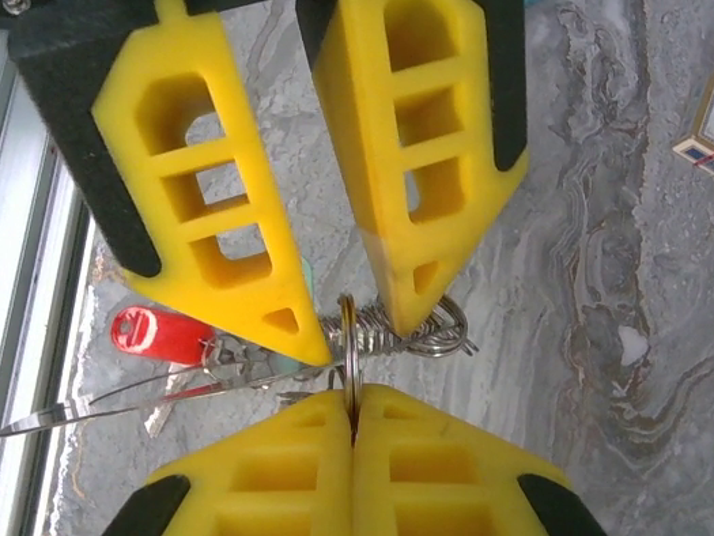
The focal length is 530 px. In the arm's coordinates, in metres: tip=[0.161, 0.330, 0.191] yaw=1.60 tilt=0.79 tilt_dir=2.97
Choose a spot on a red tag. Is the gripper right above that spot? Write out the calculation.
Red tag: pixel (153, 333)
Spot straight below the gripper: (280, 405)
Gap right in the image ≈ -0.059 m
Gap up in the image ≈ 0.032 m
Image right, in the arm's axes = (cos(yaw), sin(yaw)) = (cos(1.60), sin(1.60)) = (-0.029, 1.000)
Image up, in the arm's axes = (-sin(yaw), cos(yaw)) = (-1.000, -0.029)
Move = gap right × image right + gap up × image up = -0.059 × (-0.029, 1.000) + 0.032 × (-1.000, -0.029) = (-0.030, -0.060) m
New position = tip + move = (0.161, 0.330) + (-0.030, -0.060) = (0.131, 0.270) m
Distance to move = √((-0.030)² + (-0.060)²) = 0.067 m
Lined up (within 0.02 m)? 0.067 ≥ 0.02, so no
